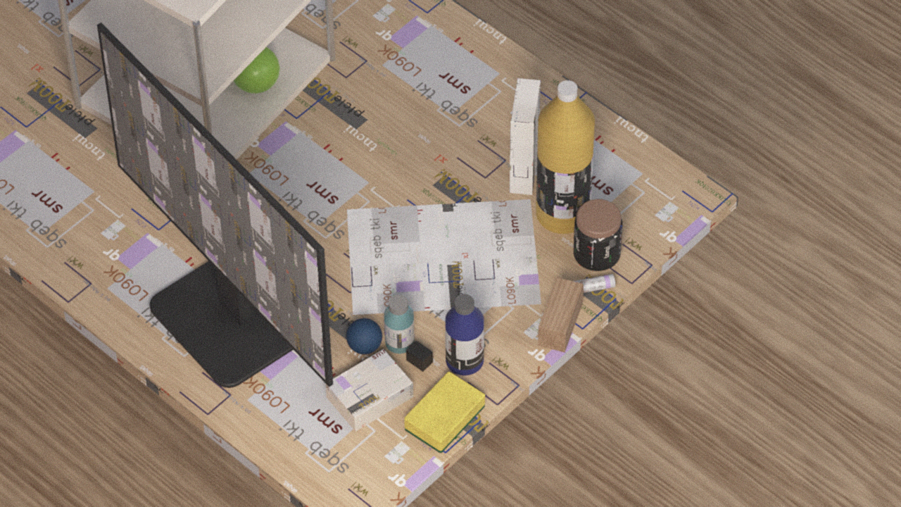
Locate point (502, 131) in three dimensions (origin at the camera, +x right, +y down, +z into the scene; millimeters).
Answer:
(85, -201, 5061)

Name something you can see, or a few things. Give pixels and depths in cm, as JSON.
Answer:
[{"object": "box", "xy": [524, 136], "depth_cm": 486.2}]

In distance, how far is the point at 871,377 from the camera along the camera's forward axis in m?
5.84

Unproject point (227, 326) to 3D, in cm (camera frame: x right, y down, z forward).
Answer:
(-35.0, 11.4, 481.5)

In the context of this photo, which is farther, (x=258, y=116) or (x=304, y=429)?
(x=258, y=116)

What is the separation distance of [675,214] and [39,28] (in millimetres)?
1133

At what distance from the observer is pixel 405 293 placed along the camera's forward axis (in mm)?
4863

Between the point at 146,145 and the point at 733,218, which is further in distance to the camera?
the point at 733,218

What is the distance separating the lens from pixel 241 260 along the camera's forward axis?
4615mm

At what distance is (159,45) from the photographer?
16.102 feet

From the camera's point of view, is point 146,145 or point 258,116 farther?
point 258,116

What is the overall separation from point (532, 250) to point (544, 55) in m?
1.48

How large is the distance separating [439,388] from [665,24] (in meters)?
1.86

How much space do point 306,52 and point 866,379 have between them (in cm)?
136.8

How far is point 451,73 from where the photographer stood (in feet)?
16.85

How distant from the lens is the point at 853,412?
579.4cm

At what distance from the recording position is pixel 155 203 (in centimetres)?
480.4

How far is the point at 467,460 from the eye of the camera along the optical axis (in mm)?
5734
